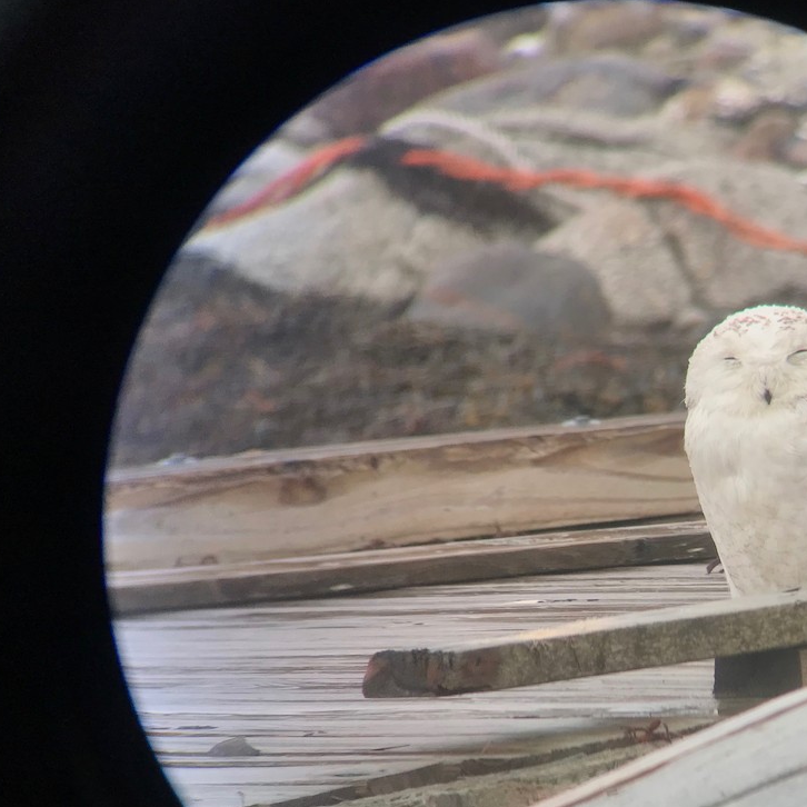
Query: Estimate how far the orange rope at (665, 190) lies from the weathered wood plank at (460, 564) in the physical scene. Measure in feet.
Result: ~2.0ft
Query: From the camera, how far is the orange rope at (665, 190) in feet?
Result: ~6.4ft
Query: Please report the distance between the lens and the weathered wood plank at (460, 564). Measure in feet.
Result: ~6.6ft
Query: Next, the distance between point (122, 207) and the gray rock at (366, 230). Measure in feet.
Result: ~1.2ft
